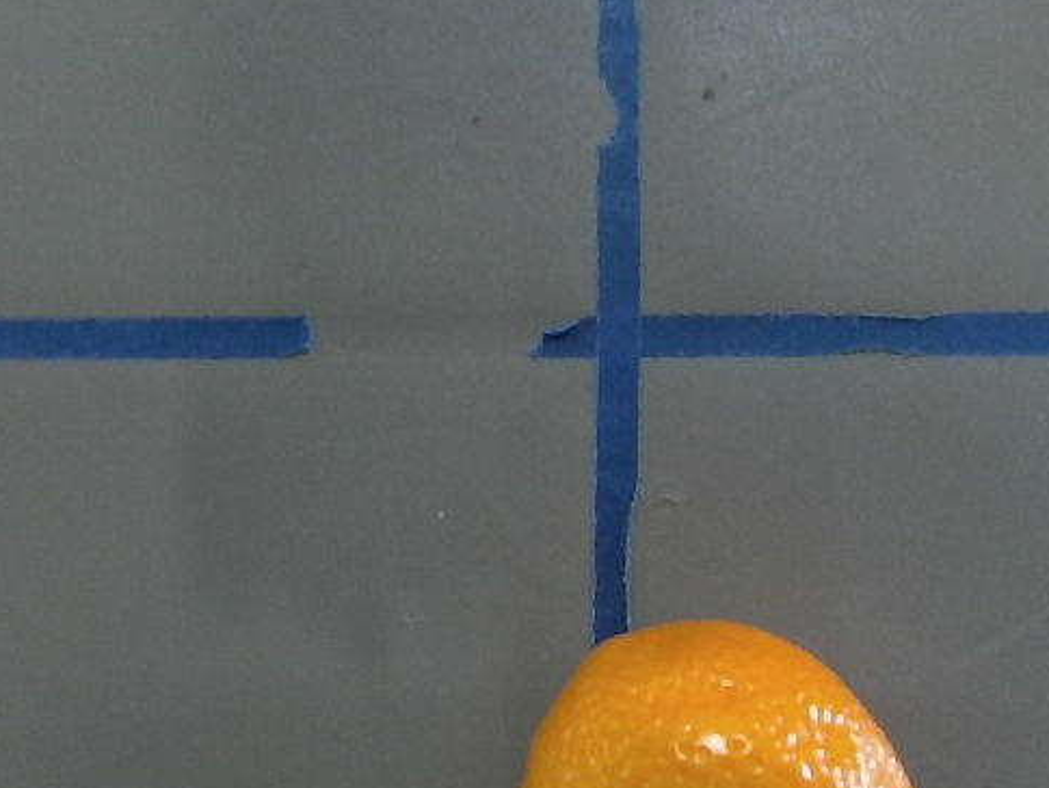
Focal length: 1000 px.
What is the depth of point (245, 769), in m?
0.226
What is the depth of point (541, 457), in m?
0.229
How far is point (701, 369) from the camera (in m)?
0.229
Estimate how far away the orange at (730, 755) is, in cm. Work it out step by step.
Real size ≈ 6.5 cm
Edge pixels: (530, 755), (896, 755)
Size in the image = 896 − 530 = 366 px
Distance = focal length × real size ÷ size in the image = 1000 × 6.5 ÷ 366 = 17.8 cm
